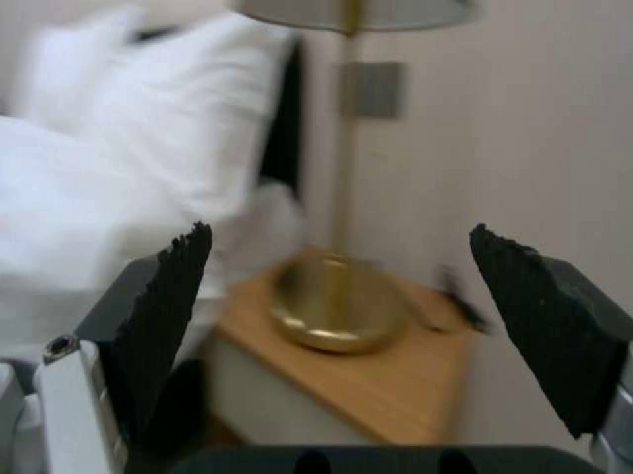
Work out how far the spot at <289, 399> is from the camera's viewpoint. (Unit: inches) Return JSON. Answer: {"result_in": 18}
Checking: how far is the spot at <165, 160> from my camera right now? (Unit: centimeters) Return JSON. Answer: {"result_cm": 68}
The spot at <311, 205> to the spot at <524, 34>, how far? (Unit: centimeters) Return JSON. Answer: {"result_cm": 54}
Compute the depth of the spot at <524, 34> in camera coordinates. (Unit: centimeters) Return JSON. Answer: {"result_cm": 54}
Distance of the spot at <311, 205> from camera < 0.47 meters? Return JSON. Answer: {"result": false}
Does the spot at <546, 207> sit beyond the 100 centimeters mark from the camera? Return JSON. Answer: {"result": false}
